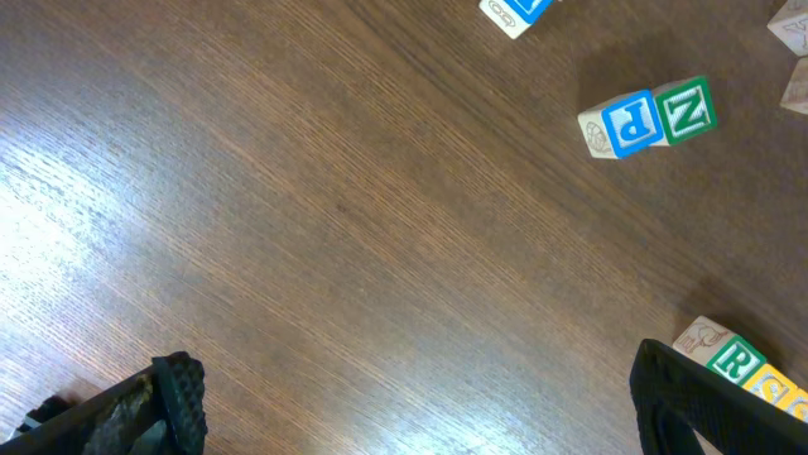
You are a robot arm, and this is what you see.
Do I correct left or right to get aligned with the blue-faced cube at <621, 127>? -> right
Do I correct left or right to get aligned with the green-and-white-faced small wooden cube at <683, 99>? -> right
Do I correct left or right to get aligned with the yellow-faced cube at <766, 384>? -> right
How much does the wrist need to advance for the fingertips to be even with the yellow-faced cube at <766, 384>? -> approx. 0.121 m
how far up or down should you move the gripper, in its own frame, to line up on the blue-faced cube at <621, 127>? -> 0.022 m up
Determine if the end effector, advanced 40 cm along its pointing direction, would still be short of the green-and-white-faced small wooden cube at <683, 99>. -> no
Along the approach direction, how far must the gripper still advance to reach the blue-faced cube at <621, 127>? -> approx. 0.160 m
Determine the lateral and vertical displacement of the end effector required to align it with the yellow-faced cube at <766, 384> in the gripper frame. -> 0.235 m right, then 0.134 m down
